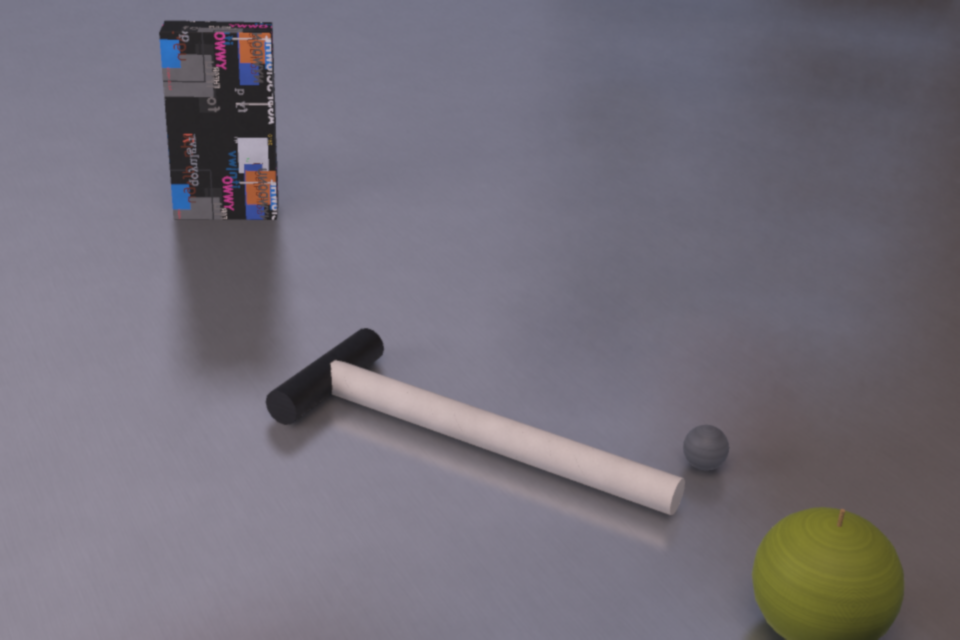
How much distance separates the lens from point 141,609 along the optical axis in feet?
2.29

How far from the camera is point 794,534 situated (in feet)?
2.21

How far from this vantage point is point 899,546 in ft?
2.56

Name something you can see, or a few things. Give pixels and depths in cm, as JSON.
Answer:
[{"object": "box", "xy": [220, 119], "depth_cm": 112.8}, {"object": "ball", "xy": [706, 447], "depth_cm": 82.6}]

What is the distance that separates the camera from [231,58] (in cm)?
110.3

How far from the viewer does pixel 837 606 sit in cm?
65.0

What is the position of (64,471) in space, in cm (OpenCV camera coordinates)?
(-27.1, 9.9, 81.1)

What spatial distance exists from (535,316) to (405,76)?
26.07 inches

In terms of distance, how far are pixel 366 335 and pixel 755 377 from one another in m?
0.30

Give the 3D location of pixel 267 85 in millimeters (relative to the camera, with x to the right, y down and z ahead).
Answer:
(-191, -211, 1118)

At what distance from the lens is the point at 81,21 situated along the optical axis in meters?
1.76

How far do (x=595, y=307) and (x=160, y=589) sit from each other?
1.539 feet

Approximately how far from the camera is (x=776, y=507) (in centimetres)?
81.1

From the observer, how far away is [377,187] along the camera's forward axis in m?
1.26

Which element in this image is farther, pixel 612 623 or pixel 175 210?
pixel 175 210

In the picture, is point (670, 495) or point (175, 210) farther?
point (175, 210)

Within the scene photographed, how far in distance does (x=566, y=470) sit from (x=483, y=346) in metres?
0.19

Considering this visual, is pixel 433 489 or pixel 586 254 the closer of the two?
pixel 433 489
